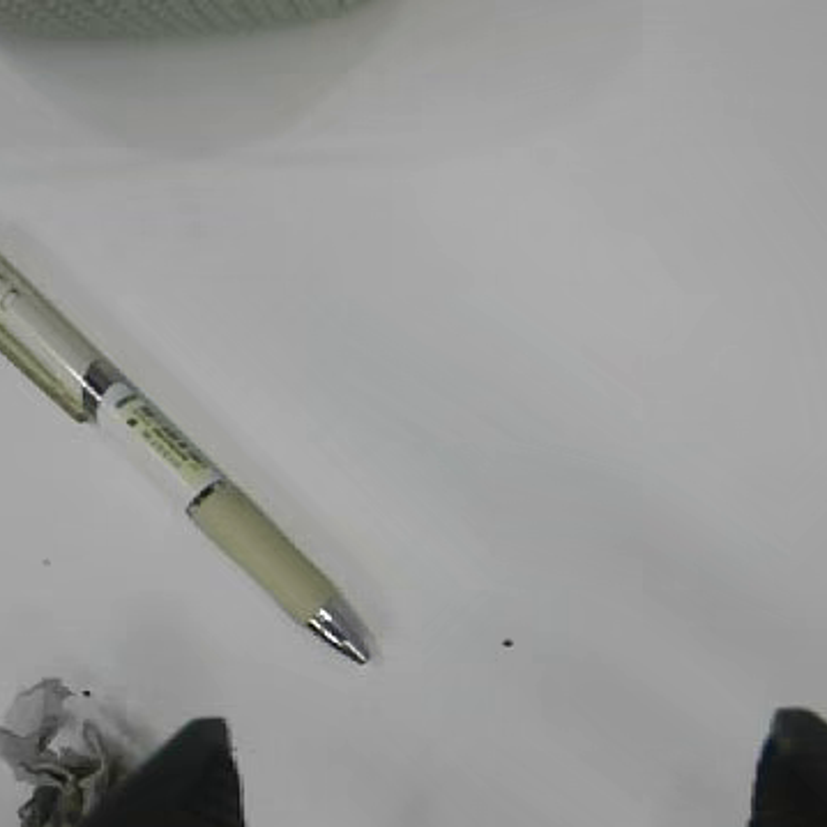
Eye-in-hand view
Tell me how far the end effector's fingertips are from the cream pen seen at column 139, row 441. In centimeters, please. Just the number. 17.1
